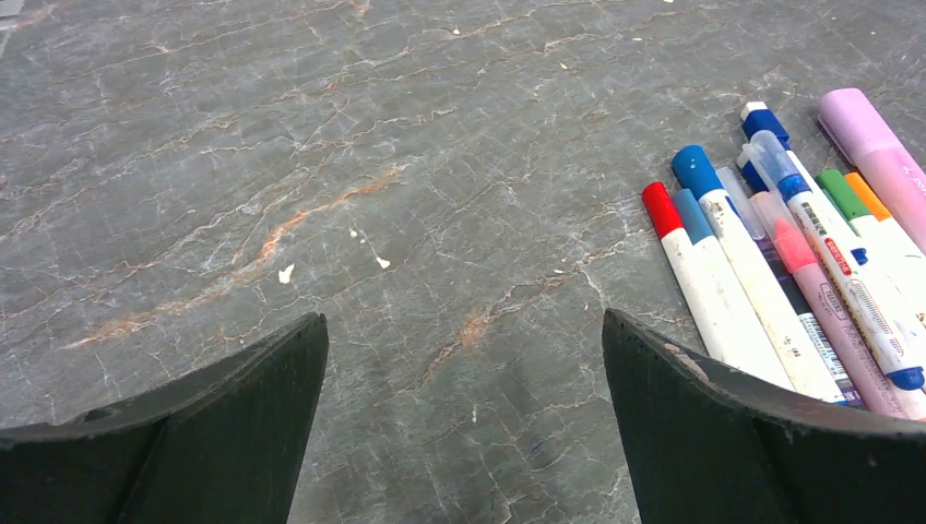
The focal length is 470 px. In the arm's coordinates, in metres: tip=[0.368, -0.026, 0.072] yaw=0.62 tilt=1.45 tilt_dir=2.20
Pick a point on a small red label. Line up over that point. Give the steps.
Small red label: at (835, 253)
Going straight down, the gripper lands at: (471, 384)
Offset right in the image ≈ 0.161 m
Offset up in the image ≈ 0.048 m
Image right, in the arm's axes = (cos(yaw), sin(yaw)) = (cos(0.62), sin(0.62)) = (0.814, 0.581)
Image up, in the arm's axes = (-sin(yaw), cos(yaw)) = (-0.581, 0.814)
Move = offset right · image right + offset up · image up = 0.161 · (0.814, 0.581) + 0.048 · (-0.581, 0.814) = (0.103, 0.133) m
New position = tip + move = (0.368, -0.026) + (0.103, 0.133) = (0.471, 0.107) m
Length of the move = √(0.103² + 0.133²) = 0.168 m
Lined up already (within 0.02 m)? 0.168 ≥ 0.02, so no
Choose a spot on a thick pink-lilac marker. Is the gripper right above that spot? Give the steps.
Thick pink-lilac marker: at (875, 135)
Going straight down, the gripper lands at: (471, 384)
Offset right in the image ≈ 0.217 m
Offset up in the image ≈ 0.124 m
Image right, in the arm's axes = (cos(yaw), sin(yaw)) = (cos(0.62), sin(0.62)) = (0.814, 0.581)
Image up, in the arm's axes = (-sin(yaw), cos(yaw)) = (-0.581, 0.814)
Move = offset right · image right + offset up · image up = 0.217 · (0.814, 0.581) + 0.124 · (-0.581, 0.814) = (0.105, 0.227) m
New position = tip + move = (0.368, -0.026) + (0.105, 0.227) = (0.473, 0.201) m
Length of the move = √(0.105² + 0.227²) = 0.250 m
Lined up (within 0.02 m)? 0.250 ≥ 0.02, so no
